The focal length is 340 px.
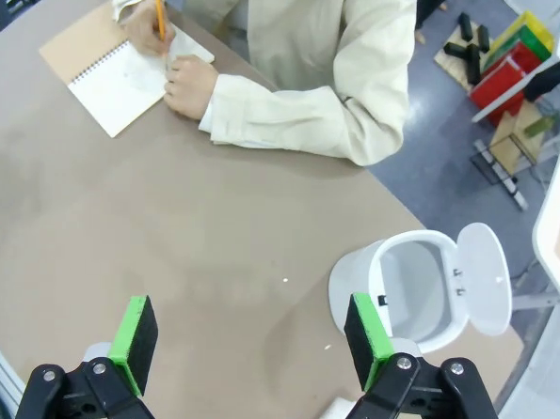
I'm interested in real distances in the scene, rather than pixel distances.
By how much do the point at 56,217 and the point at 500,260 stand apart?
0.535 meters

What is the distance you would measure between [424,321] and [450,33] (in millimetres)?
2293

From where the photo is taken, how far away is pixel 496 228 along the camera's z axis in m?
1.596

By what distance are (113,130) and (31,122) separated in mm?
158

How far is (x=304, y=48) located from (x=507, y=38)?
2114 mm

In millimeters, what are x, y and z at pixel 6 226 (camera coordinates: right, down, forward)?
(-409, 21, 394)

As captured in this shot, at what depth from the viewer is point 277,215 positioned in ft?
1.543

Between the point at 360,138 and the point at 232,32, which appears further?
the point at 232,32

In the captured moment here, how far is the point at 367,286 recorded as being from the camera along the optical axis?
33.3cm

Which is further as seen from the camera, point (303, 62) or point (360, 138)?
point (303, 62)

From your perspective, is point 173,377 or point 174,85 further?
point 174,85

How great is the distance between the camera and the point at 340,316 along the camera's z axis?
42.2cm

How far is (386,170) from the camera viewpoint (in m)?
1.557

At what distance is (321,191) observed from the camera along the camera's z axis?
49.1 centimetres

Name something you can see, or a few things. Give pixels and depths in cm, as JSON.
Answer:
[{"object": "white bin", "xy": [416, 290], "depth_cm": 42.4}, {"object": "spiral notebook", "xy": [120, 79], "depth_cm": 48.0}]

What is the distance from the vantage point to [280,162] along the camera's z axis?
0.491m

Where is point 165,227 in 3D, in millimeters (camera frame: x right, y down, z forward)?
(-153, 24, 440)

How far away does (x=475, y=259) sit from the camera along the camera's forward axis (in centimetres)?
30.9
